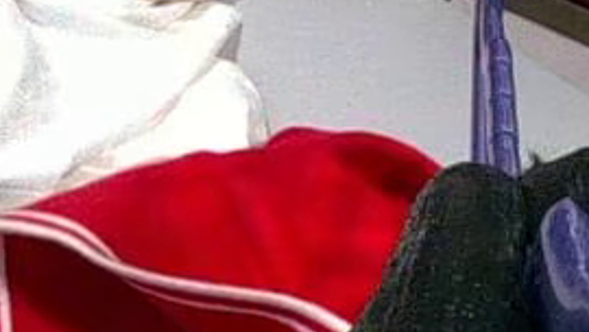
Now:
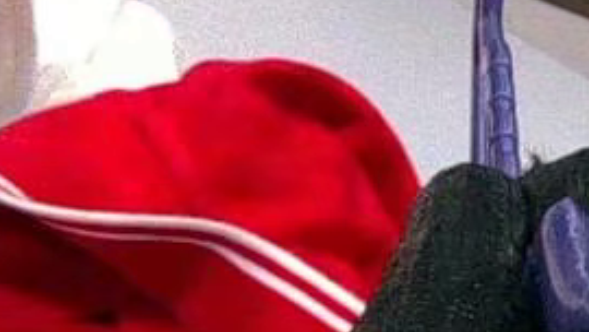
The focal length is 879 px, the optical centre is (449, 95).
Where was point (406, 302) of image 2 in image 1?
on the gripper
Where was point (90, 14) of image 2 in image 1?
[189, 73]
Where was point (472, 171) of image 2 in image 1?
on the gripper
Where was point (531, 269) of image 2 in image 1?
on the gripper
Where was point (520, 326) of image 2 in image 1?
on the gripper
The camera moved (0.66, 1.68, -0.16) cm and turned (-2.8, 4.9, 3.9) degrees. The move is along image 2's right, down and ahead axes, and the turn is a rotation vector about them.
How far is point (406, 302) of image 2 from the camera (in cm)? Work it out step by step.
Match in image 1: it moves with the camera, so can't triangulate
Estimated depth ≈ 6.6 cm
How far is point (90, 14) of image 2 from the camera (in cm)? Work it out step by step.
Match in image 1: (189, 73)
Lens distortion: small
Without the rotation = (189, 73) rotated by (2.8, -4.9, -3.9) degrees = (102, 50)
Disparity in y = 50 - 14 = 36 px
Pixels from centre = 50 - 95 = -45 px
Depth = (focal length × move down - pixels from centre × move ahead) / disparity = (879 × 1.68 - (-45) × (-0.16)) / 36 = (1476.72 - 7.2) / 36 = 1469.52 / 36 = 40.8 cm
